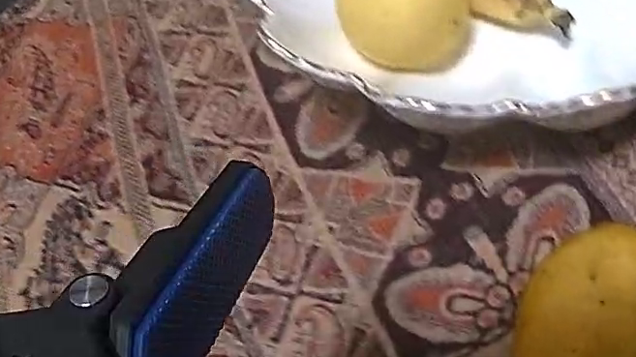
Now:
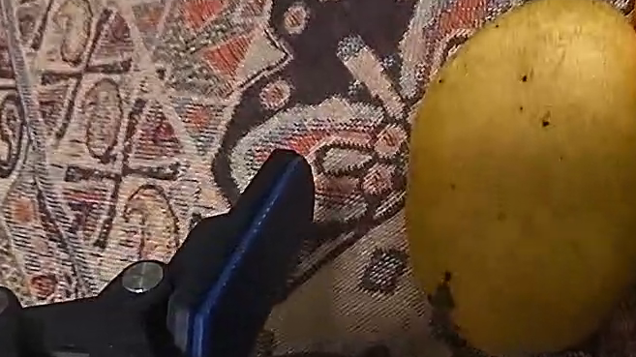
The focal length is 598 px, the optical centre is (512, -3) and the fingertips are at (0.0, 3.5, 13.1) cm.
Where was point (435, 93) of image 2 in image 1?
[537, 278]
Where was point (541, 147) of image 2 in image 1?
[597, 314]
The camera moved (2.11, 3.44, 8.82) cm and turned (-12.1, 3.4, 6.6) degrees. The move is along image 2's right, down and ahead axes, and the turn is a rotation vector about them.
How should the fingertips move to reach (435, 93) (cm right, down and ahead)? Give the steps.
Match in image 1: (537, 278)
Lens distortion: too large to triangulate
Estimated depth: about 11.6 cm
Right of the camera = (x - centre x) * depth / focal length = (435 - 512) * 11.6 / 598 = -1.5 cm
Down from the camera = (y - centre y) * depth / focal length = (93 - (-3)) * 11.6 / 598 = 1.9 cm
Offset = (right, down, depth) - fingertips = (-1.5, 1.9, 11.6) - (0.0, 3.5, 13.1) = (-1.5, -1.6, -1.5) cm
If I closed now, would that point be between the fingertips? no
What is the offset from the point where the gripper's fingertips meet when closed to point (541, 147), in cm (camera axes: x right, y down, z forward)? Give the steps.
Match in image 1: (597, 314)
Lens distortion: too large to triangulate
Estimated depth: about 10.2 cm
Right of the camera = (x - centre x) * depth / focal length = (541 - 512) * 10.2 / 598 = 0.5 cm
Down from the camera = (y - centre y) * depth / focal length = (147 - (-3)) * 10.2 / 598 = 2.6 cm
Offset = (right, down, depth) - fingertips = (0.5, 2.6, 10.2) - (0.0, 3.5, 13.1) = (0.5, -0.9, -2.9) cm
If I closed now, would that point be between the fingertips? maybe
